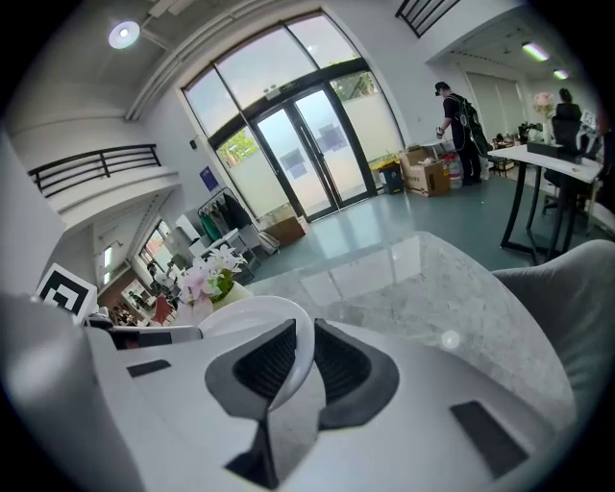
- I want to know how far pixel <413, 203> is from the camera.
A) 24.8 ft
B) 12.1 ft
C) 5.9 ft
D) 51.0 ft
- C) 5.9 ft
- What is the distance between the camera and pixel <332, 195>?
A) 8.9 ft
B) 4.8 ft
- A) 8.9 ft
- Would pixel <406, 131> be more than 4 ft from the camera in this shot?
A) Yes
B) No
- A) Yes
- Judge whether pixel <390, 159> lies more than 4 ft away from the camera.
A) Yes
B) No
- A) Yes
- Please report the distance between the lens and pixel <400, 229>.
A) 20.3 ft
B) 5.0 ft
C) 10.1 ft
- B) 5.0 ft
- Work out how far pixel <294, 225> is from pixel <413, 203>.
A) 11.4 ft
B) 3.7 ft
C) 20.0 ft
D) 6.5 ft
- D) 6.5 ft
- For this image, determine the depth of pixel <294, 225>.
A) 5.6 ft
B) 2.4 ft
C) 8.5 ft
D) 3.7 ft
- C) 8.5 ft
